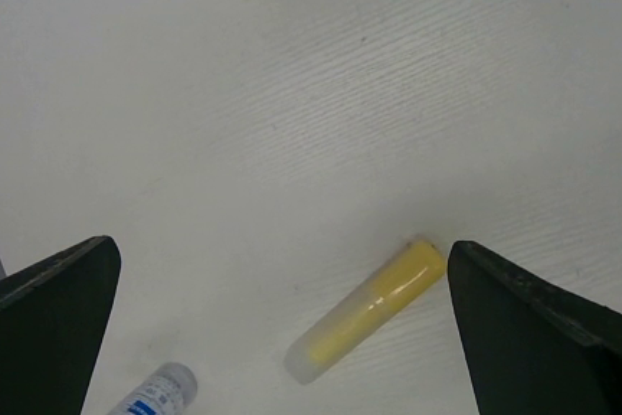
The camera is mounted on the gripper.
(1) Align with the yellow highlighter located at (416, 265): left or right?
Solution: That's right.
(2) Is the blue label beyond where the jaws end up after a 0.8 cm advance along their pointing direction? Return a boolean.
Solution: true
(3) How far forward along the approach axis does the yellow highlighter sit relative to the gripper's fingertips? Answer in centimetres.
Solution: 8.6 cm from the fingertips.
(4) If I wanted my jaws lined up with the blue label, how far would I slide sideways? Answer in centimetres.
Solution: It comes to 8.7 cm to the left.
